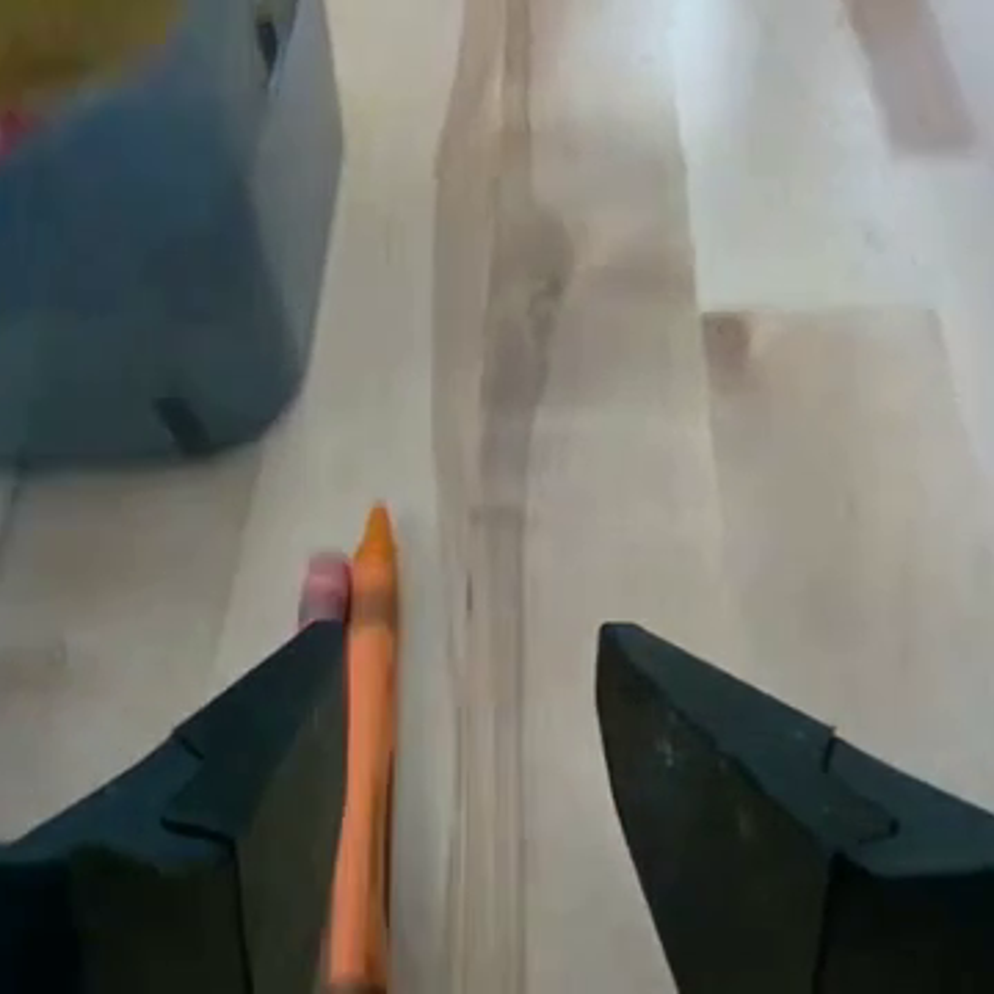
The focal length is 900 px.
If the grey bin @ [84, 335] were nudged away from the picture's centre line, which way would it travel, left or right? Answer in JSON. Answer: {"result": "left"}
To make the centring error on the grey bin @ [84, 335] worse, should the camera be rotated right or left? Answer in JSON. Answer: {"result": "right"}
